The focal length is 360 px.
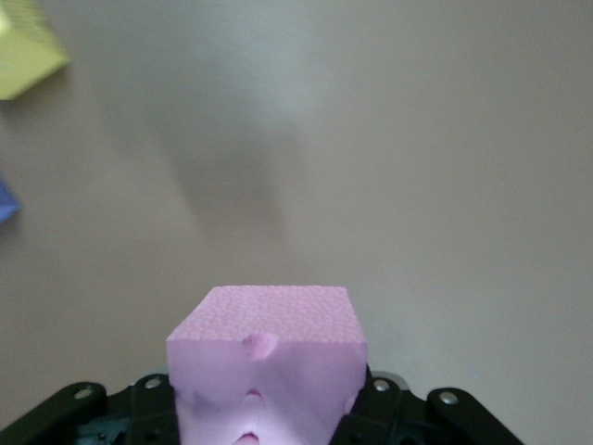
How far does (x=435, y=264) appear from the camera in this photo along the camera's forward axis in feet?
0.990

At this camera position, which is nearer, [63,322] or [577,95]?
[577,95]

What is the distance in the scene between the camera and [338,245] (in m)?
0.300

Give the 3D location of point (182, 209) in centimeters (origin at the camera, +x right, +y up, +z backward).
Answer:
(-9.6, 1.4, -29.7)

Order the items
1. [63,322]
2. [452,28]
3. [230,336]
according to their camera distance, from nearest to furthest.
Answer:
[230,336] → [452,28] → [63,322]

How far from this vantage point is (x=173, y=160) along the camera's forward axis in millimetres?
292

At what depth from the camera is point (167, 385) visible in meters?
0.104

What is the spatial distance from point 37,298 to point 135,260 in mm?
94

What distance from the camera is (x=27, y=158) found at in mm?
293

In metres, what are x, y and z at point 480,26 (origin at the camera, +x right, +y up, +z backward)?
(0.142, 0.157, -0.279)

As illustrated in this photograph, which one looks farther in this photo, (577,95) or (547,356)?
(547,356)

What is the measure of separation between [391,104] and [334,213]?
9.9 cm

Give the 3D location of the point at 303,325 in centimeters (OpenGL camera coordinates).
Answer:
(0.1, -3.2, -11.4)

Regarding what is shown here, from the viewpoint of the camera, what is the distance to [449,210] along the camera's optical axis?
0.972ft

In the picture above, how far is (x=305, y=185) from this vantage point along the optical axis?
0.294 m

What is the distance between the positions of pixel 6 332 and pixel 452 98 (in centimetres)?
42.6

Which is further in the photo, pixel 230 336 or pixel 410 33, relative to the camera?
pixel 410 33

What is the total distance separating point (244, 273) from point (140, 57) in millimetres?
192

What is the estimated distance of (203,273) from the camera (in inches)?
11.96

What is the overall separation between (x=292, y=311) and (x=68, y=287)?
0.268 meters

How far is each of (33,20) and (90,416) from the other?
12.14 inches

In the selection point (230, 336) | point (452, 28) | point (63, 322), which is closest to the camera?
point (230, 336)

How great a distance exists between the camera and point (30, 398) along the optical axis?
1.045 ft
